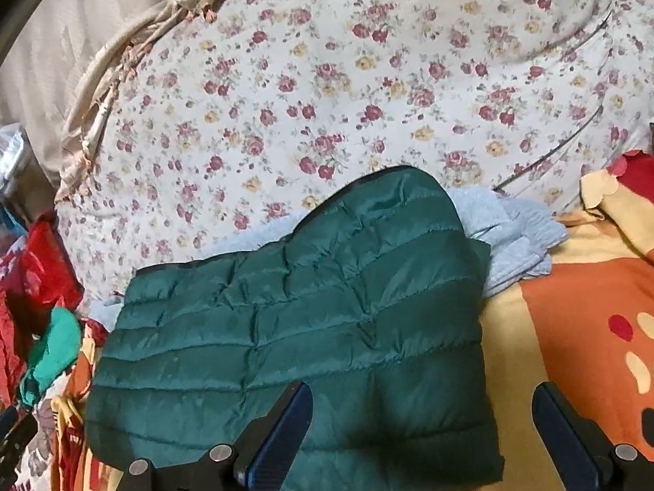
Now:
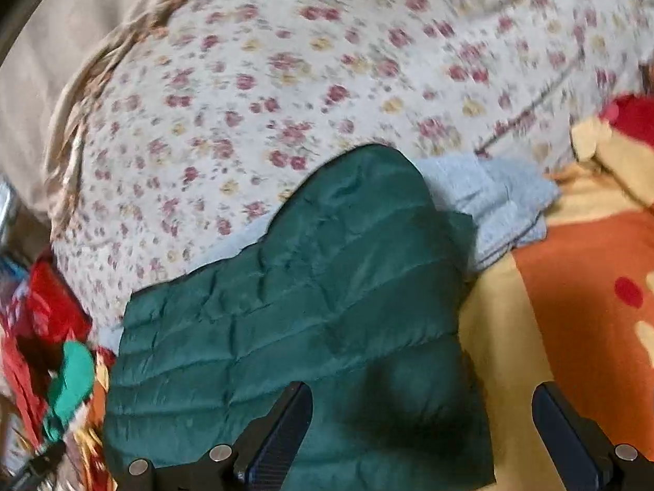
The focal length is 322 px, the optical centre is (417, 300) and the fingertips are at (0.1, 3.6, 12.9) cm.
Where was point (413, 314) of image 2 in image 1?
[447, 321]
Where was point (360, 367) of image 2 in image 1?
[394, 363]
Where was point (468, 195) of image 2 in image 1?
[486, 227]
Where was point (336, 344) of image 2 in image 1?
[369, 341]
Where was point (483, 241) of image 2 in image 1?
[496, 270]
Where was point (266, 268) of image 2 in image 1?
[291, 265]
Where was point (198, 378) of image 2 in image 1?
[213, 360]
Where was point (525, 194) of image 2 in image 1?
[537, 232]
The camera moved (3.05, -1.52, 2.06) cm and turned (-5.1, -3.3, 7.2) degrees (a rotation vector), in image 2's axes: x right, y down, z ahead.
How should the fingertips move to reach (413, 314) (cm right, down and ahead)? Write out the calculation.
Match in image 1: (447, 321)
Lens distortion: small
Without the rotation = (447, 321) rotated by (5.1, 3.3, -7.2) degrees = (466, 287)
Shift in x = 466 − 413 = 53 px
Pixels from centre = 466 − 417 = 49 px
Depth = (focal length × move right − pixels from centre × move ahead) / shift = (322 × 3.05 − 49 × 2.06) / 53 = (982.1 − 100.94) / 53 = 881.16 / 53 = 16.6 cm
Right of the camera = (x − centre x) × depth / focal length = (413 − 417) × 16.6 / 322 = -0.2 cm
Down from the camera = (y − centre y) × depth / focal length = (314 − 300) × 16.6 / 322 = 0.7 cm
From the fingertips = (right, down, depth) − fingertips = (-0.2, 0.7, 16.6) − (0.1, 3.6, 12.9) = (-0.3, -2.9, 3.7) cm
Is that point where the fingertips would close? no
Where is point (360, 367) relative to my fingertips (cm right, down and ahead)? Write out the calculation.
Match in image 1: (394, 363)
Lens distortion: small
Without the rotation = (394, 363) rotated by (5.1, 3.3, -7.2) degrees = (419, 335)
Shift in x = 419 − 360 = 59 px
Pixels from centre = 419 − 417 = 2 px
Depth = (focal length × move right − pixels from centre × move ahead) / shift = (322 × 3.05 − 2 × 2.06) / 59 = (982.1 − 4.12) / 59 = 977.98 / 59 = 16.6 cm
Right of the camera = (x − centre x) × depth / focal length = (360 − 417) × 16.6 / 322 = -2.9 cm
Down from the camera = (y − centre y) × depth / focal length = (367 − 300) × 16.6 / 322 = 3.5 cm
From the fingertips = (right, down, depth) − fingertips = (-2.9, 3.5, 16.6) − (0.1, 3.6, 12.9) = (-3.0, -0.1, 3.7) cm
Is that point where the fingertips would close? no
